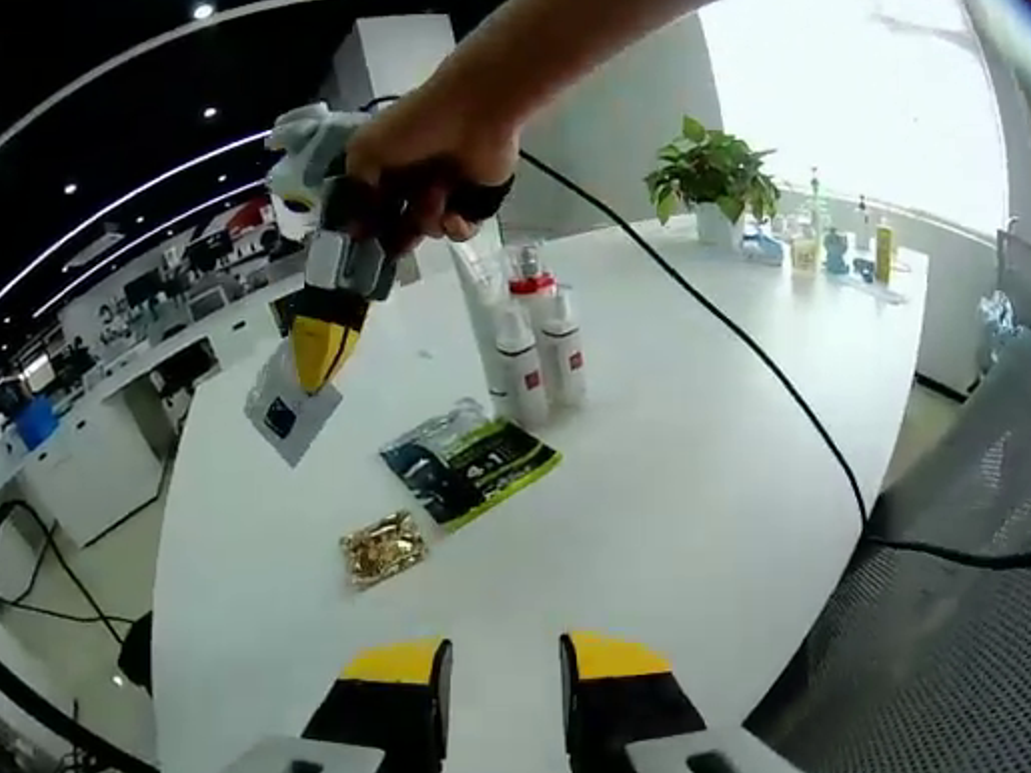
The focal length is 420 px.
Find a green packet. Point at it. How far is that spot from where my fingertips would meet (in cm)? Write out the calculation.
Where the fingertips would meet: pixel (491, 606), depth ≈ 12.4 cm
Green packet: pixel (465, 459), depth ≈ 37.7 cm
Forward = object depth - fingertip depth = 37.7 - 12.4 = 25.3 cm
Right of the fingertips ≈ -2.8 cm
Down from the fingertips ≈ -3.6 cm
Distance = √(forward² + right² + down²) = √(25.3² + (-2.8)² + (-3.6)²) = 25.7 cm
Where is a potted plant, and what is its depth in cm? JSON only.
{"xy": [709, 173], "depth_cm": 80.9}
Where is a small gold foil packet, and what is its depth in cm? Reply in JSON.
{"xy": [381, 549], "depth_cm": 30.9}
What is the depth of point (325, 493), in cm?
38.8
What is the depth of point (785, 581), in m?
0.209
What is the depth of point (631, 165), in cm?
229.1
